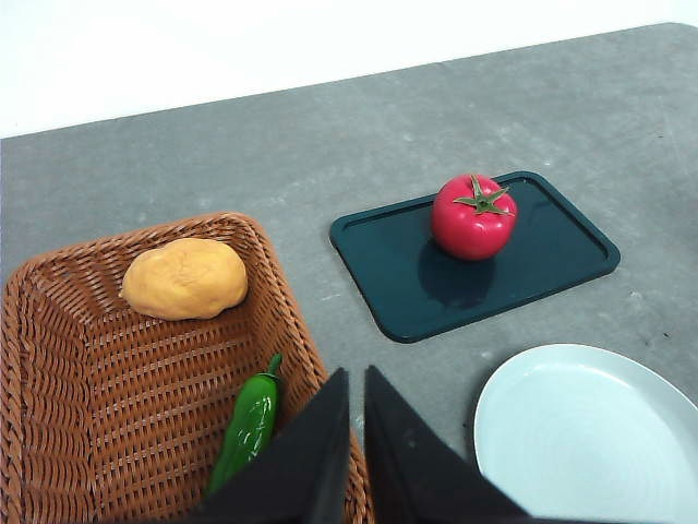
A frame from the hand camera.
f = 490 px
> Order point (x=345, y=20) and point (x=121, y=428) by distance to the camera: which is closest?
Point (x=121, y=428).
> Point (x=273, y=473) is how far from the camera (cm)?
7.7 cm.
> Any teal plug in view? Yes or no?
No.
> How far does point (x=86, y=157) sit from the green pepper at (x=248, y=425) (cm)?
43.3 cm.
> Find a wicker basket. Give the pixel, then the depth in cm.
(x=65, y=383), 36.6 cm
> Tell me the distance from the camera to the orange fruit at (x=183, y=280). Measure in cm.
38.4 cm.
